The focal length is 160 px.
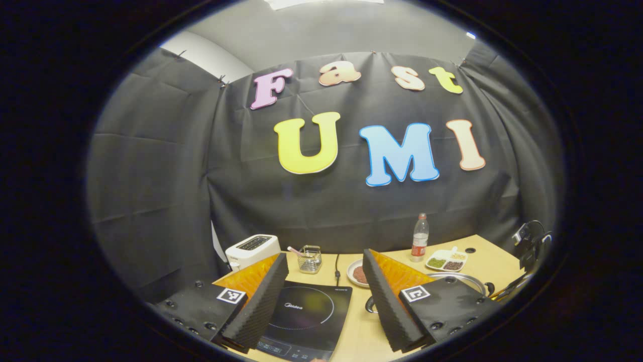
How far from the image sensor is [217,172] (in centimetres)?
86.5

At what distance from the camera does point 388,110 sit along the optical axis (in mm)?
693

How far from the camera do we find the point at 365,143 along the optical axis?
0.71 metres

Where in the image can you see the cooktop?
(311, 314)

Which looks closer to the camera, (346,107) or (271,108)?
(346,107)

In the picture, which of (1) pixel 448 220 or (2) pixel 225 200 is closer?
(1) pixel 448 220

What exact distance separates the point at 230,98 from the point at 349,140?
97.6 cm

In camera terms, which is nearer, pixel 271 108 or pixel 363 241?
pixel 363 241

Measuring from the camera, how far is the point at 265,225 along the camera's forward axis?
0.81 metres

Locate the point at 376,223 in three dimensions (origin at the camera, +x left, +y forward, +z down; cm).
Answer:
(-25.5, 69.5, 21.3)

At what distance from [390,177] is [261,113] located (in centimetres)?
82.9

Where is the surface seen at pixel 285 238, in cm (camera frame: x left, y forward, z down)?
(18.9, 78.3, 32.3)

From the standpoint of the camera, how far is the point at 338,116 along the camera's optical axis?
74.8cm

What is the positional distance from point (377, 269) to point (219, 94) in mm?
1507

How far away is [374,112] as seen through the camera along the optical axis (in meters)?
0.71

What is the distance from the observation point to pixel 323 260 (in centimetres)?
67.6

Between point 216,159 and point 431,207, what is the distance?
4.147 ft

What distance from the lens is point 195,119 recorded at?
29.02 inches
